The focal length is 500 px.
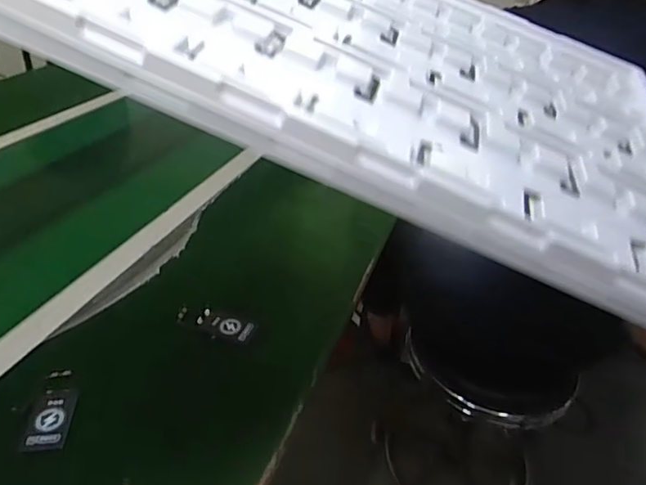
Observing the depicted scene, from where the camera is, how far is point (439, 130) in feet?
0.856

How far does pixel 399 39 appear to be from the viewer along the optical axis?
327mm

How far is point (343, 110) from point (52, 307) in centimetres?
50.5

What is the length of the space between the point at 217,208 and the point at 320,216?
164 millimetres

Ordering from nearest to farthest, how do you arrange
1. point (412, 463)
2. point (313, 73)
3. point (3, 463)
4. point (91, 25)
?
point (91, 25) < point (313, 73) < point (3, 463) < point (412, 463)

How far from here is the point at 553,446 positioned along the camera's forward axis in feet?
3.281

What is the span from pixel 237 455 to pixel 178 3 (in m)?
0.368

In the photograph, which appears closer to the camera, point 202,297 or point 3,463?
point 3,463

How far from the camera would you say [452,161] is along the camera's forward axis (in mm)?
244

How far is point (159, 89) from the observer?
214 millimetres

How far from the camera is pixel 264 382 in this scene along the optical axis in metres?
0.514

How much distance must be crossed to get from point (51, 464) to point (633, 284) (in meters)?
0.463

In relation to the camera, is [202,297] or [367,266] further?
[367,266]

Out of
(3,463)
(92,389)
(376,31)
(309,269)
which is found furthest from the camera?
(309,269)

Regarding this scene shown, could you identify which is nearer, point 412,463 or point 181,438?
point 181,438

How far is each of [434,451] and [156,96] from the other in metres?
1.116

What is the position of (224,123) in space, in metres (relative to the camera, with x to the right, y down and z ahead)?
(-0.043, -0.052, 0.216)

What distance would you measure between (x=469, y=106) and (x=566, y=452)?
35.78 inches

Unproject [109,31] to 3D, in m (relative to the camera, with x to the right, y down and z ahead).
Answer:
(-0.088, -0.087, 0.204)

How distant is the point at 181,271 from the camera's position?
663mm

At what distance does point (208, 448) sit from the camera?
1.492 feet

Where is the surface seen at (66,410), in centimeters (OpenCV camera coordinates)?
(-24.4, 16.0, 48.0)

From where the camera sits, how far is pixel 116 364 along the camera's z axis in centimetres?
52.8
